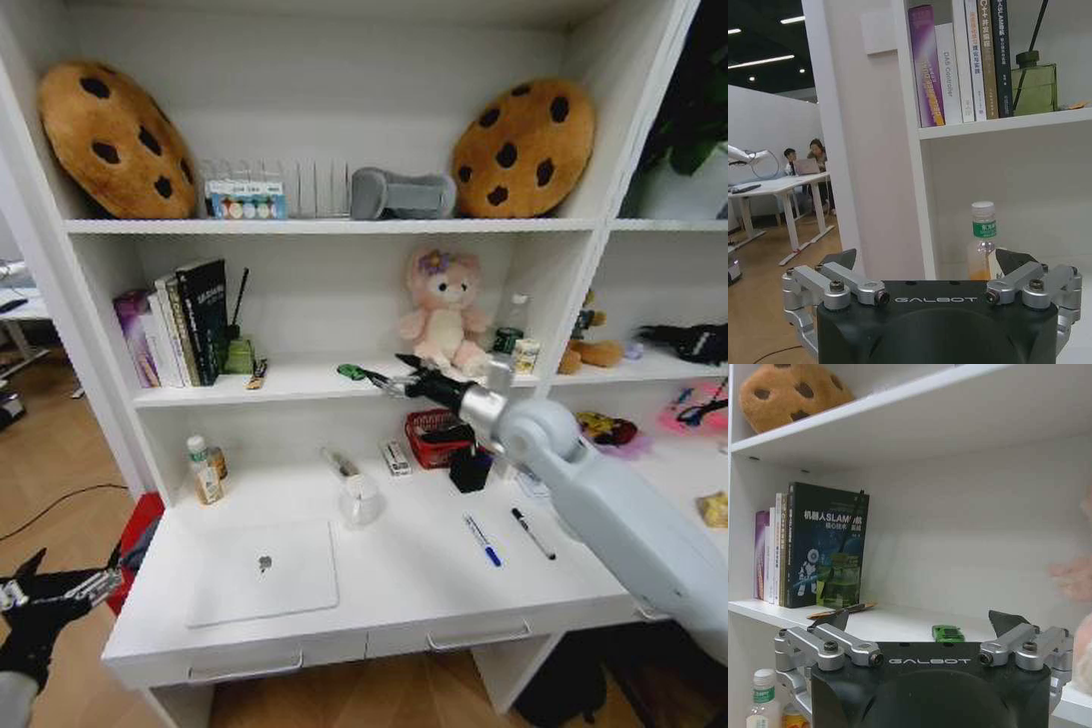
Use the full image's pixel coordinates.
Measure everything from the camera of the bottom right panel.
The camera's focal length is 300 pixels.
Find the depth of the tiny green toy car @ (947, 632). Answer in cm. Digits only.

40.0

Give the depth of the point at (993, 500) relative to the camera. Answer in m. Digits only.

0.547

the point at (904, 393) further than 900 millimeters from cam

nope

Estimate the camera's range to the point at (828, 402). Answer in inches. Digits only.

25.9

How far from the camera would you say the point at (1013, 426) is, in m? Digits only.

0.449

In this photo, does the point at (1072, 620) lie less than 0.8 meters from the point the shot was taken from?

yep

